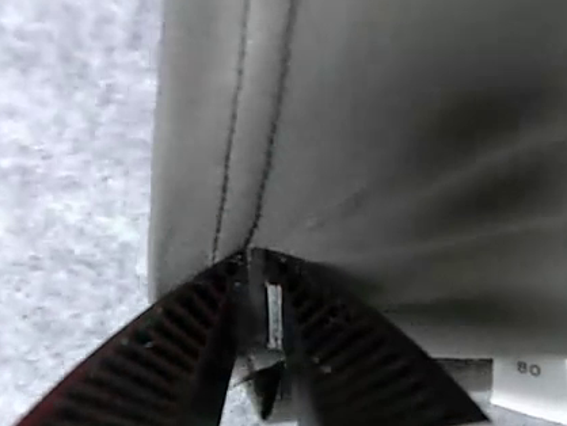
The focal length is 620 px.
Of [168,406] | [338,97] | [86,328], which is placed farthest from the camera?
[86,328]

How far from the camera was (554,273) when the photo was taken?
0.413ft

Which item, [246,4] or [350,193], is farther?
[350,193]

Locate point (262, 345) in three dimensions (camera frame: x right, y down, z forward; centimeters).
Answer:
(-0.4, 2.7, 12.8)

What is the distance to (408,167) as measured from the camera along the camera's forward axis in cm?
11.7

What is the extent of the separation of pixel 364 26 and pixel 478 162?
0.04 metres

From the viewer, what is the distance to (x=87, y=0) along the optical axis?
0.320 ft

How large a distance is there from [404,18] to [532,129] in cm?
3.3

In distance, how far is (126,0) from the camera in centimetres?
9.8

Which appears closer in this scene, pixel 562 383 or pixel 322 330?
pixel 322 330

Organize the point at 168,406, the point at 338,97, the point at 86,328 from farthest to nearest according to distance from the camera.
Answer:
1. the point at 86,328
2. the point at 338,97
3. the point at 168,406

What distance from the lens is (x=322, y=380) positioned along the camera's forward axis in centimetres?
9.0

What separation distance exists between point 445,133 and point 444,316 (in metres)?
0.04

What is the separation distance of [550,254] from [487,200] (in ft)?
0.06

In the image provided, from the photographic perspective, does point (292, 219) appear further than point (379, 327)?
Yes

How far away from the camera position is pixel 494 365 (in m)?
0.13

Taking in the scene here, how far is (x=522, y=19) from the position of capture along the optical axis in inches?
3.91

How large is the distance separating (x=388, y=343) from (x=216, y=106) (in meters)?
0.05

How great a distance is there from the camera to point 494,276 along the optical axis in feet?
0.41

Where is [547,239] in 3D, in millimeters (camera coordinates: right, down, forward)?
(52, 5, 124)

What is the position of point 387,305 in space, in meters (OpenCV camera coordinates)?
(0.021, 0.019, 0.129)

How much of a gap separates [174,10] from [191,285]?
1.88 inches

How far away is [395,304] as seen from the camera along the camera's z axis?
5.08 inches
